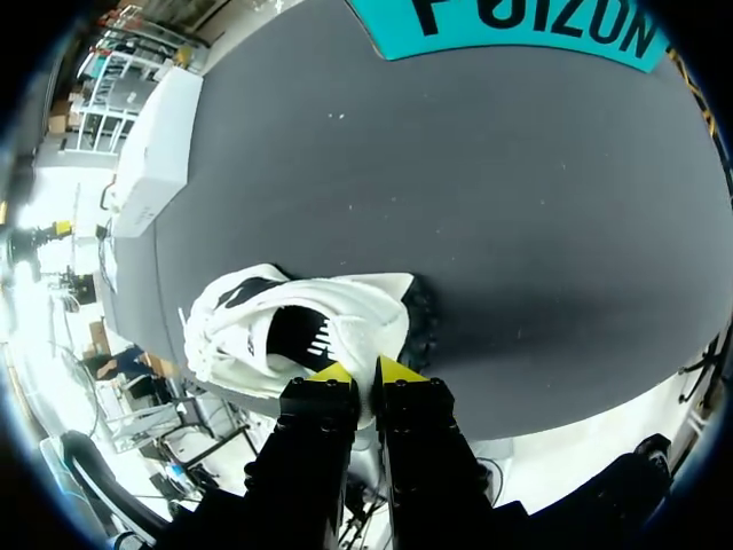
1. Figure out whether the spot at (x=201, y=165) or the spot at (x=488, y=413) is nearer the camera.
the spot at (x=488, y=413)
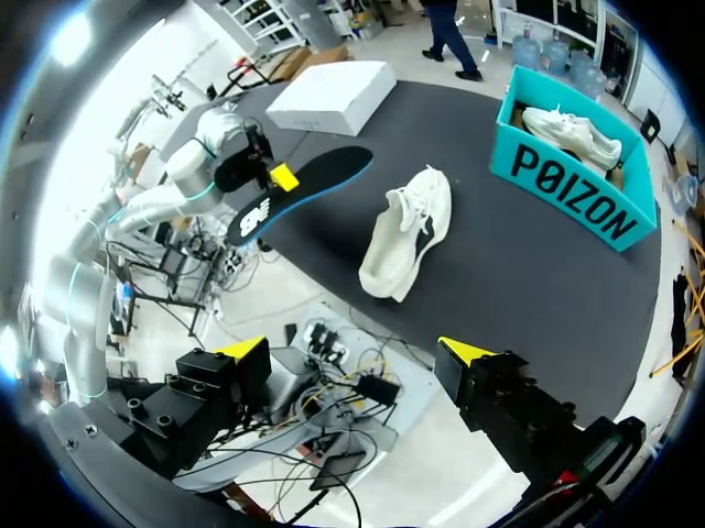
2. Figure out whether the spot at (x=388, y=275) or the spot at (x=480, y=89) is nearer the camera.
the spot at (x=388, y=275)
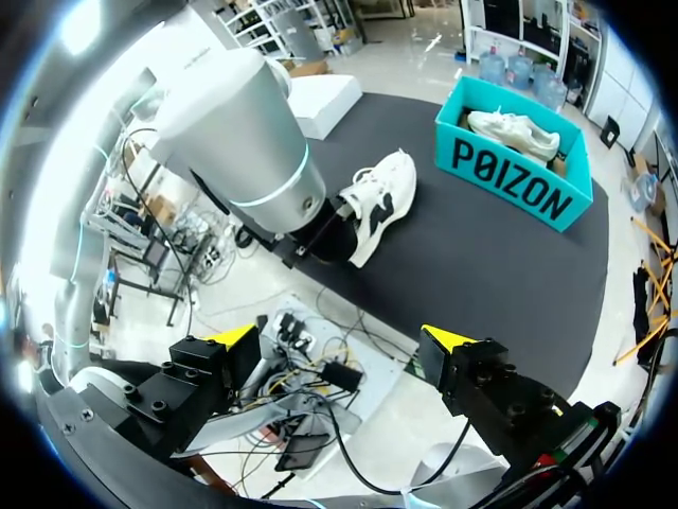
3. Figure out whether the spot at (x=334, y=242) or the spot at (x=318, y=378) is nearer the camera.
the spot at (x=334, y=242)
